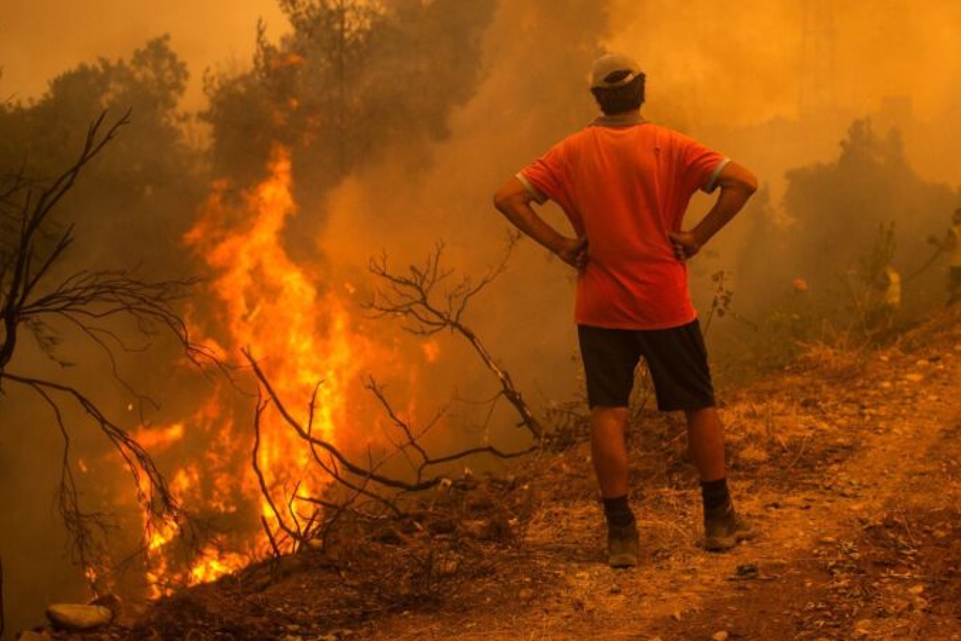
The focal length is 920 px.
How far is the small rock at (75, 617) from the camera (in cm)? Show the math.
Edges: (45, 617), (113, 617)
Physical span ≈ 26.0 cm
Span in pixels = 113 − 45 = 68 px
Depth = focal length × physical span ÷ span in pixels = 920 × 26.0 ÷ 68 = 351.8 cm
